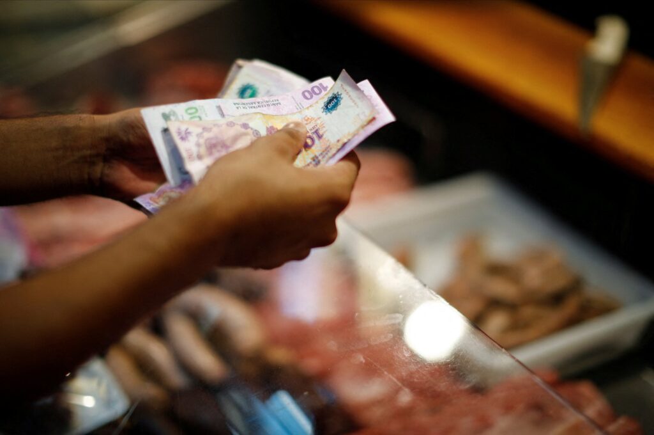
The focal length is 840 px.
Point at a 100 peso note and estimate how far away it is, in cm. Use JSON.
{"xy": [250, 128], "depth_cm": 49.8}
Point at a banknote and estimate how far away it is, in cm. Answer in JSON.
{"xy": [364, 133], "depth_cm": 49.2}
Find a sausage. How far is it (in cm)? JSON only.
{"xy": [223, 316], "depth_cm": 60.9}
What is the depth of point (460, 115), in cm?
87.1
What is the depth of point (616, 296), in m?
0.746
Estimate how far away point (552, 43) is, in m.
0.821
